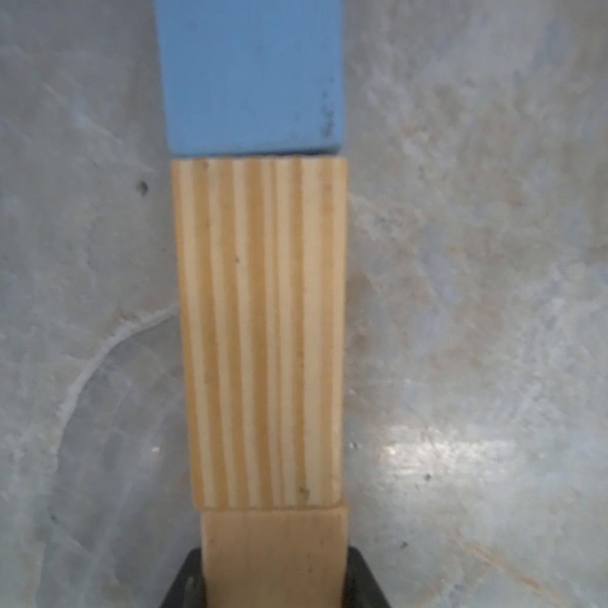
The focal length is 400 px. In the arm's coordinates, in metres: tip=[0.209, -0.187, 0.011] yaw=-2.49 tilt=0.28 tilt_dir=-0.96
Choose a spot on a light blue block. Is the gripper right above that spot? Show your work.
Light blue block: pixel (251, 68)
Going straight down, the gripper lands at: (275, 562)
Gap right in the image ≈ -0.003 m
Gap up in the image ≈ 0.093 m
Image right, in the arm's axes = (cos(yaw), sin(yaw)) = (cos(-2.49), sin(-2.49)) = (-0.795, -0.606)
Image up, in the arm's axes = (-sin(yaw), cos(yaw)) = (0.606, -0.795)
Move = gap right * image right + gap up * image up = -0.003 * (-0.795, -0.606) + 0.093 * (0.606, -0.795) = (0.059, -0.072) m
Target = tip + move = (0.209, -0.187) + (0.059, -0.072) = (0.268, -0.259) m
Length of the move = sqrt(0.059^2 + (-0.072)^2) = 0.093 m
Lined up (within 0.02 m)? 0.093 >= 0.02, so no
